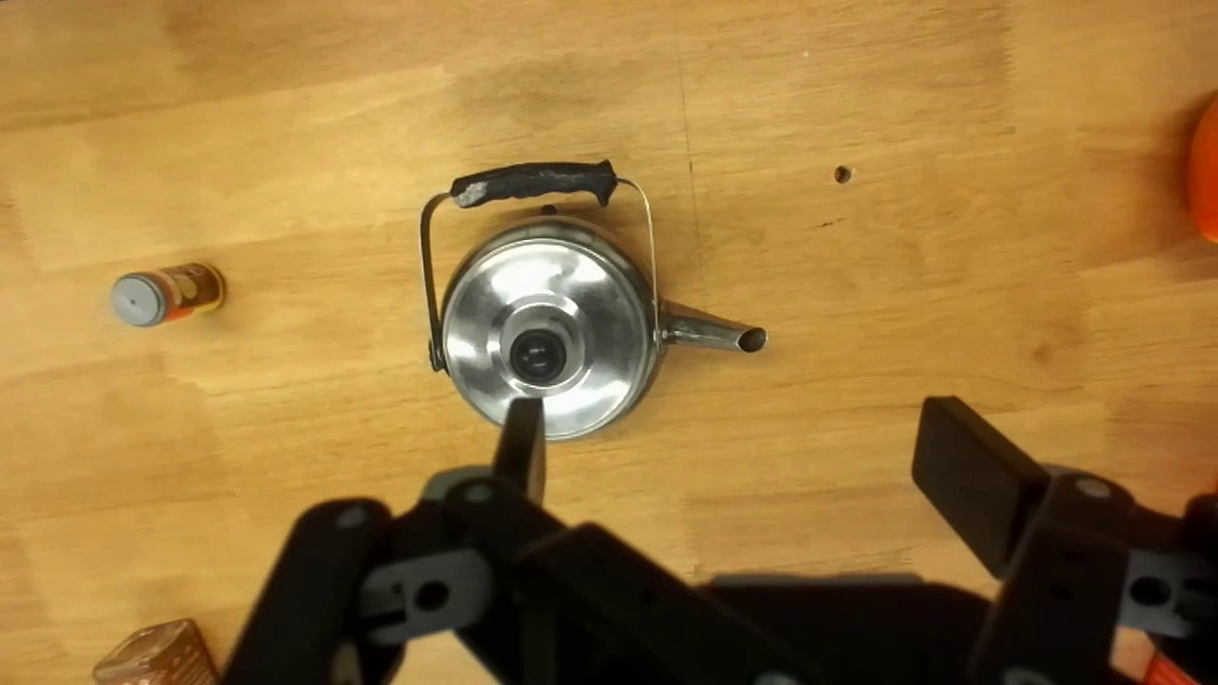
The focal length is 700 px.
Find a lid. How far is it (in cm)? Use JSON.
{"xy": [137, 298], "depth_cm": 35.1}
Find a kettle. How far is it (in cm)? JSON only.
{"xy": [556, 326], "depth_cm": 30.1}
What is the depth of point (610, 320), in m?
0.305
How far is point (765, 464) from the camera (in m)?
0.411
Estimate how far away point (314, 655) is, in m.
0.079
